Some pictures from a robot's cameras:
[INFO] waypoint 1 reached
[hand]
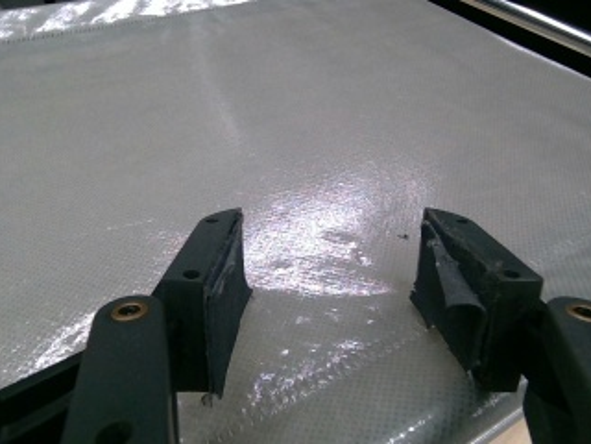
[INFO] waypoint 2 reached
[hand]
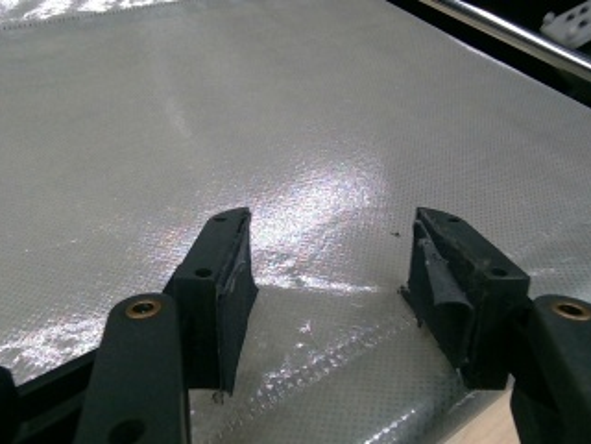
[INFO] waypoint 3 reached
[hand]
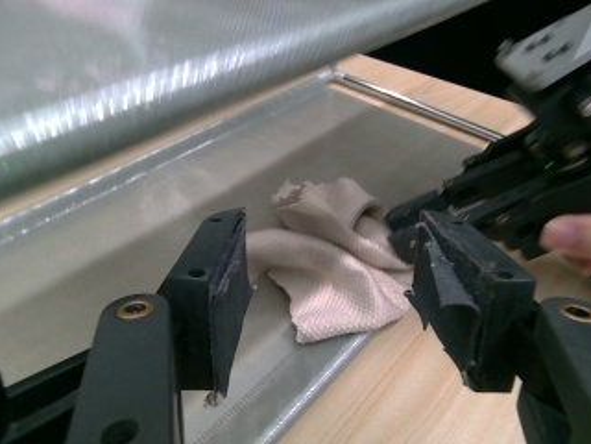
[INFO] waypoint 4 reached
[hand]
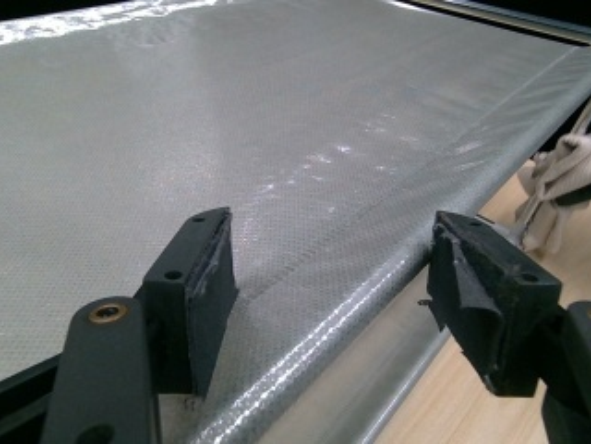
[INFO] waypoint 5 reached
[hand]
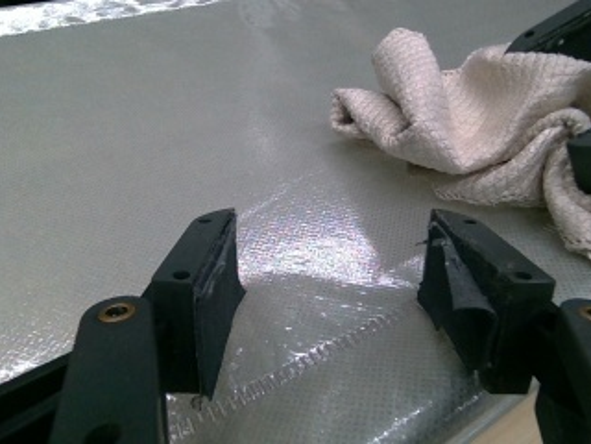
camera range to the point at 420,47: 141 millimeters
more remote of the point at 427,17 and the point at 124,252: the point at 427,17
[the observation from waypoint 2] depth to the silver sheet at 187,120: 231 millimeters
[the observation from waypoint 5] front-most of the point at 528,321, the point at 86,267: the point at 528,321
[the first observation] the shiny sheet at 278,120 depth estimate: 245 millimeters
